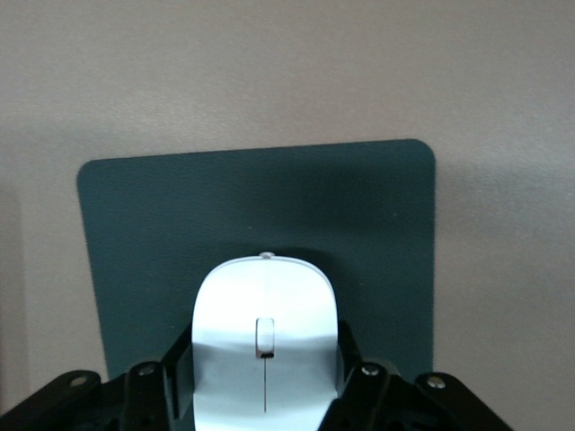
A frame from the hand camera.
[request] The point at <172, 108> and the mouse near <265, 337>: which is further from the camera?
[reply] The point at <172, 108>.
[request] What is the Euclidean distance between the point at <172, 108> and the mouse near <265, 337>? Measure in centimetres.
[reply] 10.5 cm.
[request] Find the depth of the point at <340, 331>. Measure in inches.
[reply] 5.7 in.
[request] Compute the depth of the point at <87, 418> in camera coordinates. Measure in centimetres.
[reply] 10.1 cm.
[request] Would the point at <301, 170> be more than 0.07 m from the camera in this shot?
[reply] Yep.
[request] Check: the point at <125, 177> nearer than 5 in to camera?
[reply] Nope.
